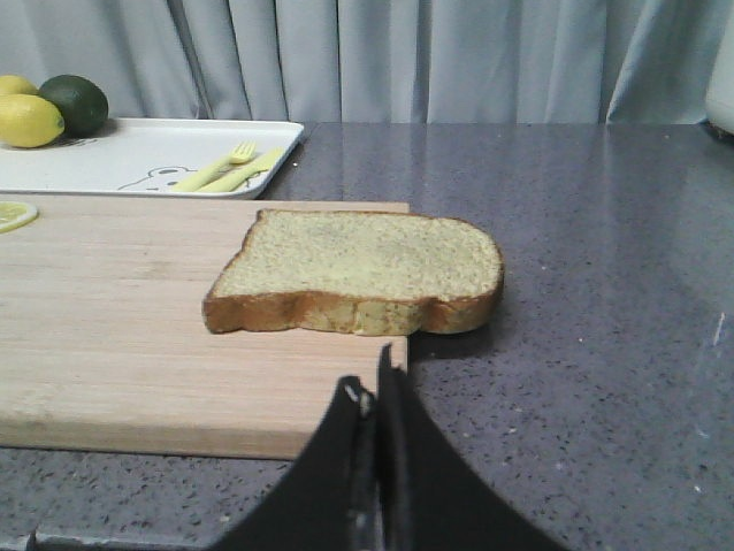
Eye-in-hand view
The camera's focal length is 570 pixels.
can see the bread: 1
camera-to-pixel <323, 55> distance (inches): 28.1
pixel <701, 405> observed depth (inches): 9.6
